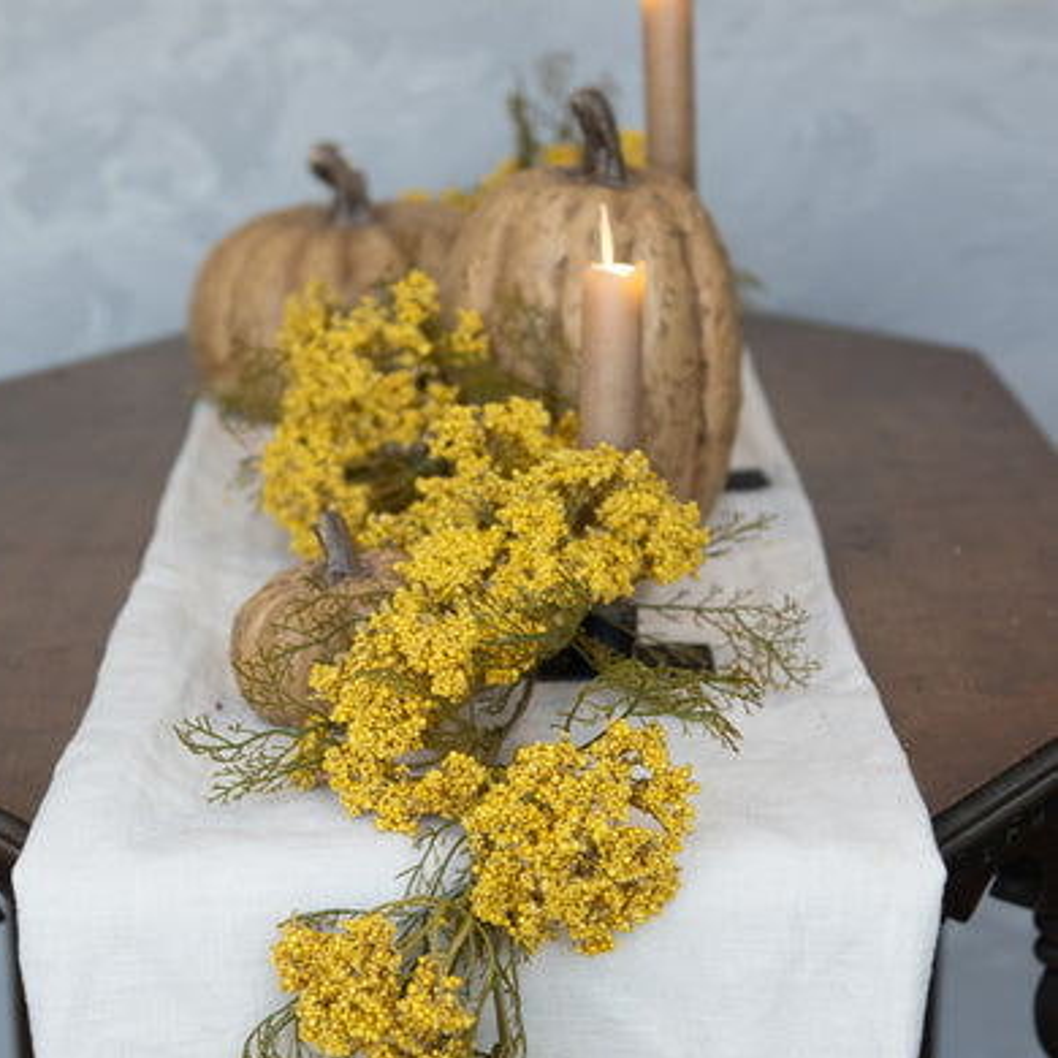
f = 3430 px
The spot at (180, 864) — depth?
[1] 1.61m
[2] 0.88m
1
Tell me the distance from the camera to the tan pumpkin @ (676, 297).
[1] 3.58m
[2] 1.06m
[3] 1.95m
3
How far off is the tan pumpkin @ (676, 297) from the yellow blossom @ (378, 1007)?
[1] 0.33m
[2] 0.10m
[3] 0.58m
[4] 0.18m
3
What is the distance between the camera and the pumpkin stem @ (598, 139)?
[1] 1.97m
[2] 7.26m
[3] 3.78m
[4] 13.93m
1
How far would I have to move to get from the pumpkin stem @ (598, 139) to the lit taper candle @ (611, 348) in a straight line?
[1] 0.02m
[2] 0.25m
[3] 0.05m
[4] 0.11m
2
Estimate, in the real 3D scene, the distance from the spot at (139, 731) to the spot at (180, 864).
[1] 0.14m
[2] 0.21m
1
